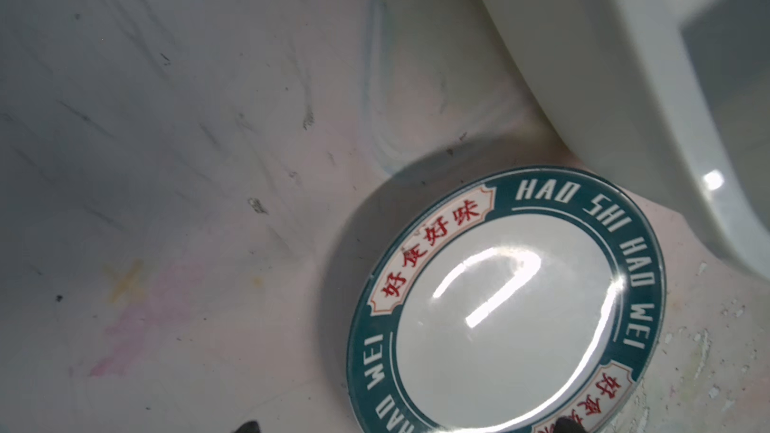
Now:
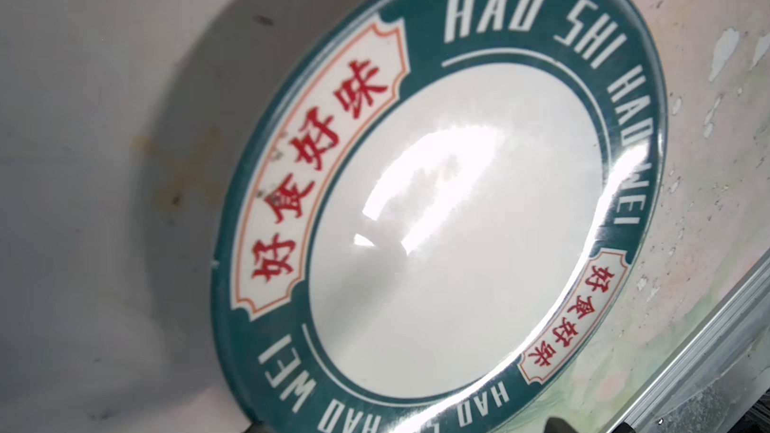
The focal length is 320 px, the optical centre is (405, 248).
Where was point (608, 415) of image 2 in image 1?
out of view
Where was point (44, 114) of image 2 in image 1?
[386, 241]
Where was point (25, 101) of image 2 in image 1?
[383, 237]
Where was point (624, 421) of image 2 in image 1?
out of view
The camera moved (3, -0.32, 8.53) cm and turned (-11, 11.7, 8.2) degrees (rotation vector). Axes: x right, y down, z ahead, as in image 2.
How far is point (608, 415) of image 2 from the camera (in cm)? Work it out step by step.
In image 1: out of view, so can't triangulate
Depth ≈ 29.5 cm
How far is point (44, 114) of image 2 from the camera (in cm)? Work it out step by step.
In image 1: (386, 241)
Lens distortion: small
With the camera's turn undone = (386, 241) rotated by (11, -11.7, -8.2) degrees = (312, 185)
Parallax in x = 312 − 44 = 268 px
Pixels from centre = 312 − 405 = -93 px
Depth = (focal length × move right − pixels from centre × move ahead) ÷ parallax = (320 × 3 − (-93) × 8.53) ÷ 268 = (960 − (-793.29)) ÷ 268 = 1753.29 ÷ 268 = 6.5 cm
